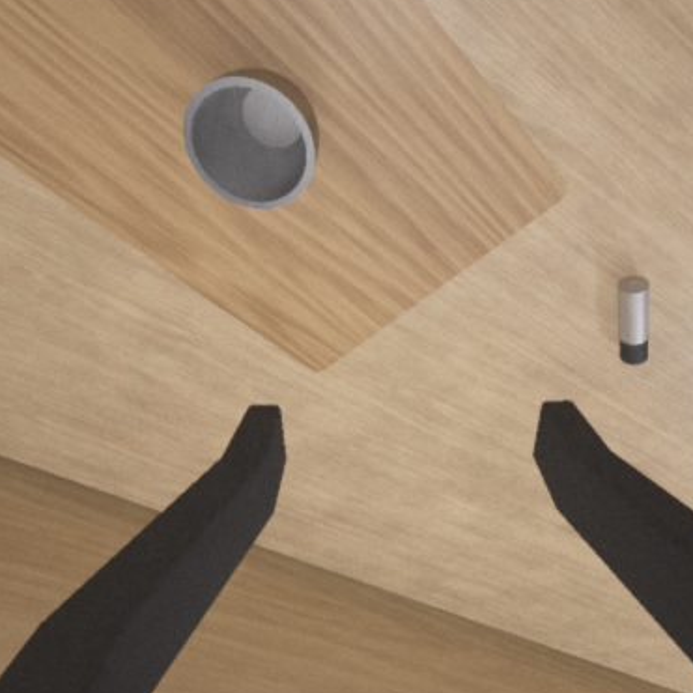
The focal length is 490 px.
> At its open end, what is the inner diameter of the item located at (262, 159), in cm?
5.4 centimeters.
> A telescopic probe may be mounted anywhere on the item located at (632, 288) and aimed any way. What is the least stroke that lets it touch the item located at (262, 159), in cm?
20.2 centimeters.
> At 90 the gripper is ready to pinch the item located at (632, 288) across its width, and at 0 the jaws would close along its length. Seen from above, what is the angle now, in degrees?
71 degrees.
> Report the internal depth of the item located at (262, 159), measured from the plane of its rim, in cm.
4.5 centimeters.
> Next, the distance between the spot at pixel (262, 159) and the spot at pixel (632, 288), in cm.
23.5 centimeters.
